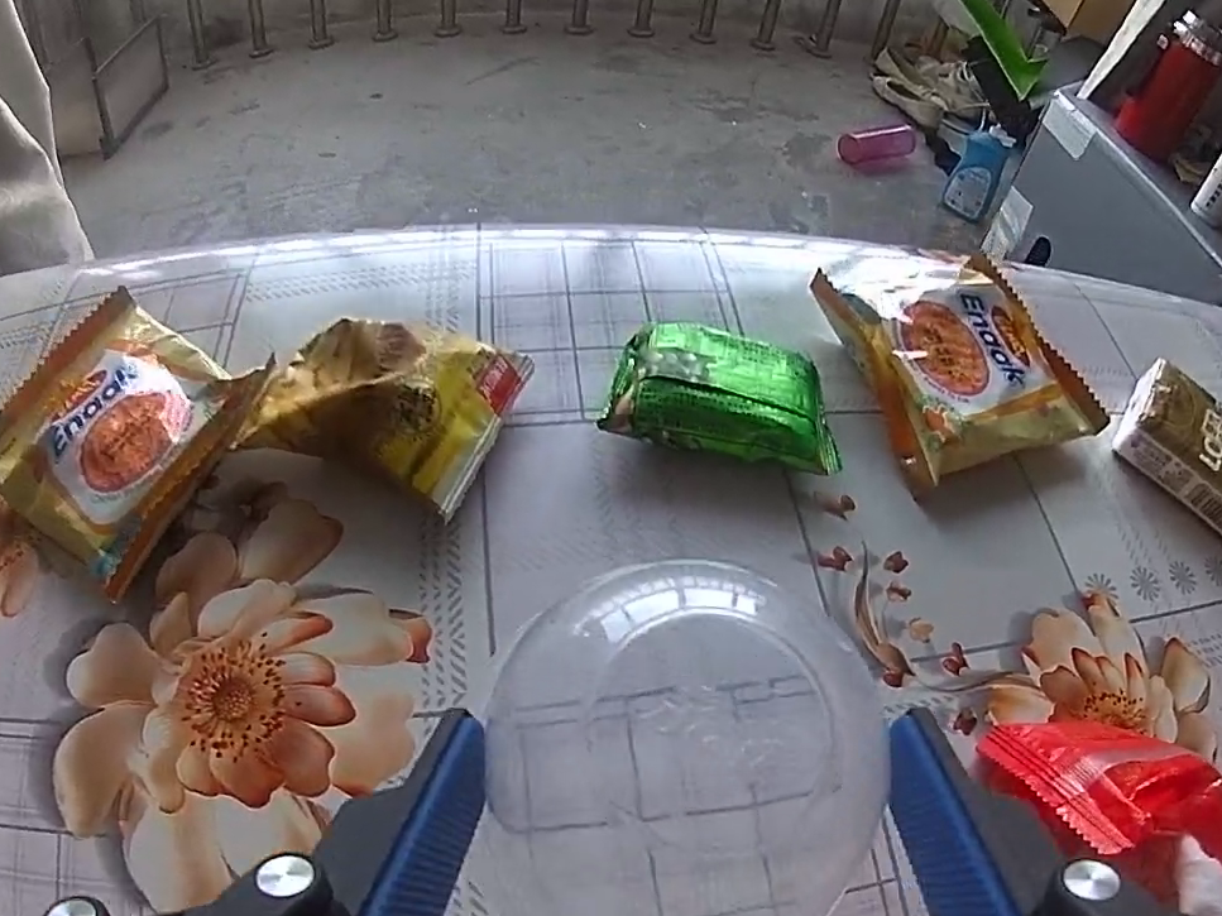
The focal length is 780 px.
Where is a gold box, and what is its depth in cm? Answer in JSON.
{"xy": [1202, 452], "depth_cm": 26.4}
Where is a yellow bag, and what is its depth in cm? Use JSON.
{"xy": [399, 415], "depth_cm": 21.2}
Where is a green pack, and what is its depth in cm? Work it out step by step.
Position in the image: (722, 398)
Endpoints: (612, 370), (825, 415)
Size in pixels = √((825 − 612)² + (415 − 370)²) = 218 px
True size ≈ 7.1 cm
Distance = focal length × true size ÷ size in pixels = 780 × 7.1 ÷ 218 = 25.4 cm
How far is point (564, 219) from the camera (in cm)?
106.3
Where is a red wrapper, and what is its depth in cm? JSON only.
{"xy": [1120, 787], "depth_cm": 16.8}
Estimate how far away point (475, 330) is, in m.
0.27
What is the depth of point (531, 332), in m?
0.27
